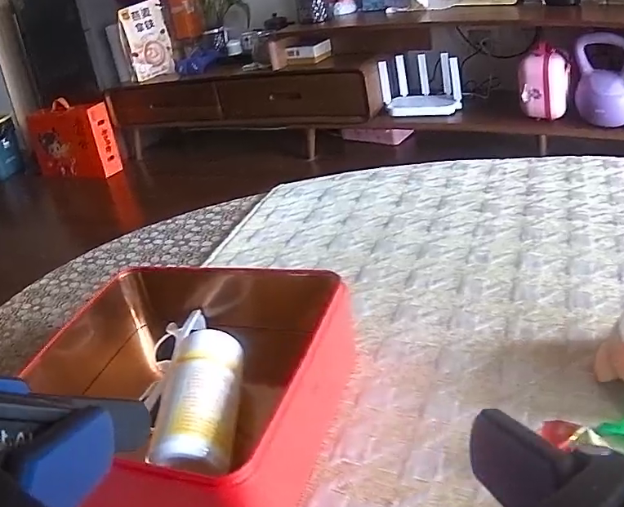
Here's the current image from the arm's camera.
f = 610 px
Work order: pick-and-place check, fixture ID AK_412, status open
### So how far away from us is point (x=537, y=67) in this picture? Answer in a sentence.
I'd say 1.60 metres.

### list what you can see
An open box with a bottle in it, a router, a kettlebell, a pink case, a gift box, a wooden cabinet and a patterned mat.

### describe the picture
A gripper's view of an open red box holding a white and yellow bottle, with a low wooden cabinet and assorted household items behind it.

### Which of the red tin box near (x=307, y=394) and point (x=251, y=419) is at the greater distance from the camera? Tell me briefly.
Farther: point (x=251, y=419)

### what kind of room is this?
a home living room

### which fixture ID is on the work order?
AK_412

